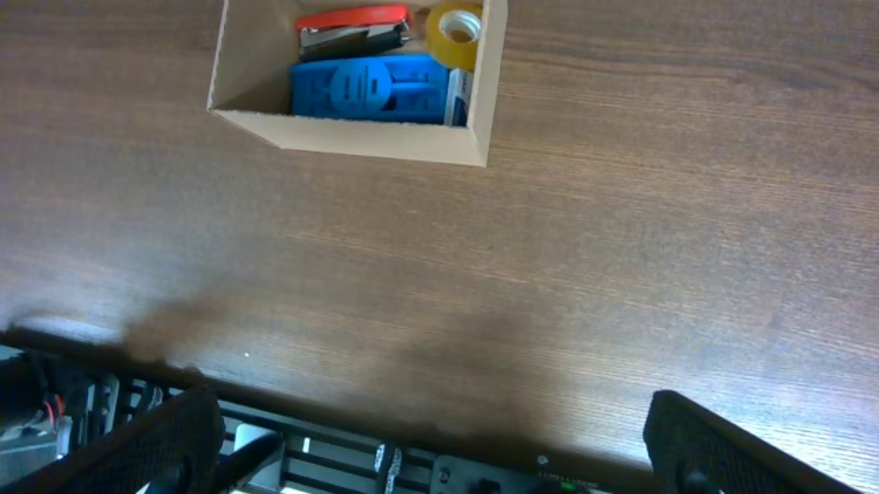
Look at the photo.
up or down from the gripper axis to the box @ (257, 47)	up
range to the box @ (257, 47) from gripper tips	35.7 cm
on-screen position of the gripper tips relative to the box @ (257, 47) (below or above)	below
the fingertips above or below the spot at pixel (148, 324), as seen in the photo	below
